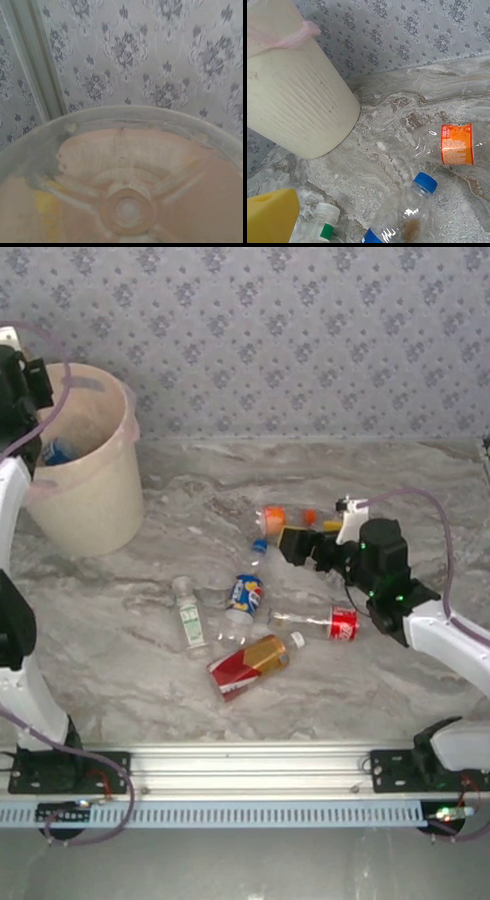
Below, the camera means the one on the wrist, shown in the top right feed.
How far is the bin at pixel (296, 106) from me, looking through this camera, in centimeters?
38.2 cm from the camera.
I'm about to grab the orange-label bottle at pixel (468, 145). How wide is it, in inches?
About 1.6 in across.
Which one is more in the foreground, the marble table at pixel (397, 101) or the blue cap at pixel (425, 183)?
Closer: the blue cap
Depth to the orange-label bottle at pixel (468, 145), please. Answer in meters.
Its depth is about 0.256 m.
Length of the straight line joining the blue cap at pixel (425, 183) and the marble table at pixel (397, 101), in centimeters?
It comes to 25.9 cm.
